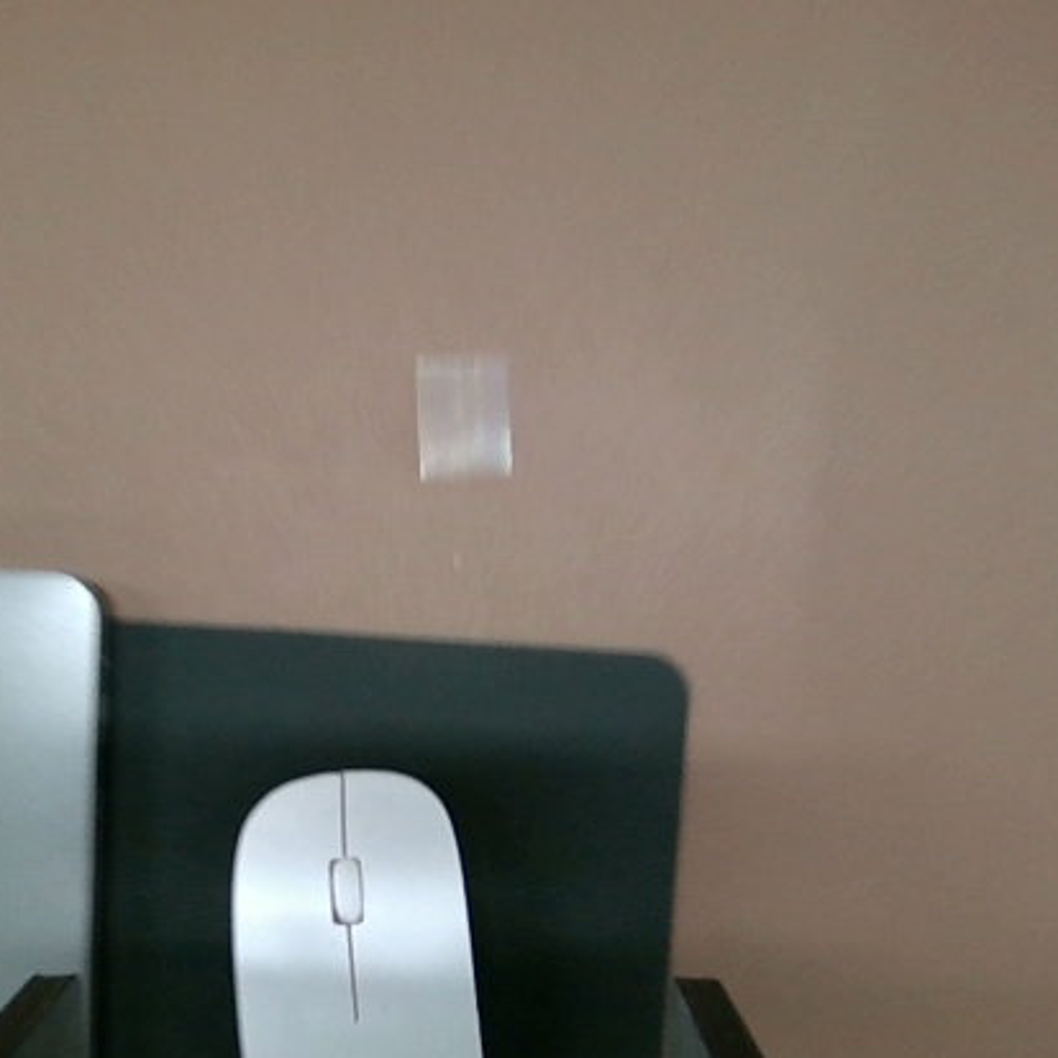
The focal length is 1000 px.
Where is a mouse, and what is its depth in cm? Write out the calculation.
Pixel: (357, 1025)
Edges: (235, 1009), (475, 984)
Span in pixels = sqrt((475 - 235)**2 + (1009 - 984)**2) = 241 px
Actual span ~ 5.7 cm
Distance from the camera = focal length * actual span / span in pixels = 1000 * 5.7 / 241 = 23.7 cm
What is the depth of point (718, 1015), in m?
0.13
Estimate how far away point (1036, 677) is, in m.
0.25
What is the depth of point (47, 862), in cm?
24.6
